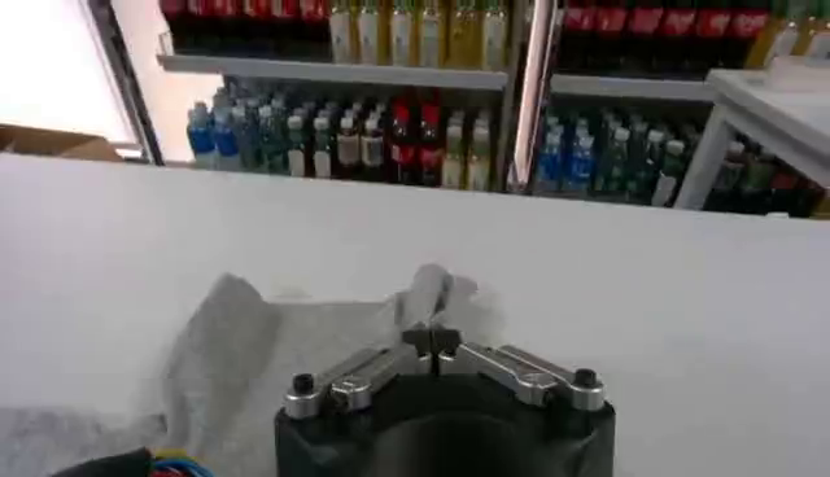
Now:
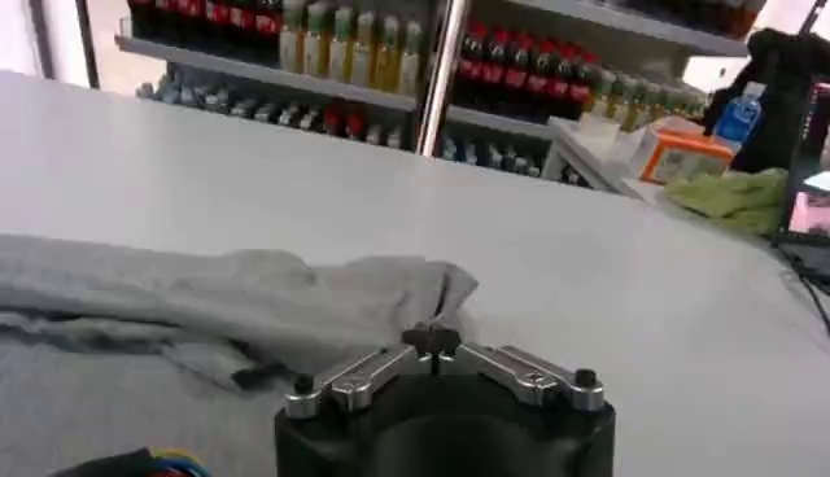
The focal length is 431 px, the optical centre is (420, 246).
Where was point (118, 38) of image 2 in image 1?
[160, 57]
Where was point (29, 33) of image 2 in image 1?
[106, 65]
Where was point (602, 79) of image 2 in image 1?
[788, 0]
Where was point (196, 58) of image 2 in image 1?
[243, 66]
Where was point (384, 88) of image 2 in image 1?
[463, 65]
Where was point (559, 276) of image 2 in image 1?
out of view
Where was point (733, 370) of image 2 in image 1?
out of view
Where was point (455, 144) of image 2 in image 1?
[561, 123]
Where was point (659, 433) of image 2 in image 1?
out of view
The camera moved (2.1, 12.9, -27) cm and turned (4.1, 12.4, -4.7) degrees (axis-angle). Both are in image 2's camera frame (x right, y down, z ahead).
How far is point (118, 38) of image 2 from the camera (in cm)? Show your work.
Match in image 1: (160, 57)
Lens distortion: small
With the camera's turn undone = (160, 57) rotated by (-4.1, -12.4, 4.7) degrees = (42, 37)
Disparity in x = 42 - 118 = -76 px
Pixels from centre = 42 - 420 = -378 px
Depth = (focal length * move right - pixels from centre * move ahead) / disparity = (431 * 2.1 - (-378) * (-27)) / (-76) = (905.1 - 10206) / (-76) = -9300.9 / (-76) = 122.4 cm
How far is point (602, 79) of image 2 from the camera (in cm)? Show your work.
Match in image 1: (788, 0)
Lens distortion: small
With the camera's turn undone = (788, 0) rotated by (-4.1, -12.4, 4.7) degrees = (656, 92)
Disparity in x = 656 - 602 = 54 px
Pixels from centre = 656 - 420 = 236 px
Depth = (focal length * move right - pixels from centre * move ahead) / disparity = (431 * 2.1 - 236 * (-27)) / 54 = (905.1 - (-6372)) / 54 = 7277.1 / 54 = 134.8 cm
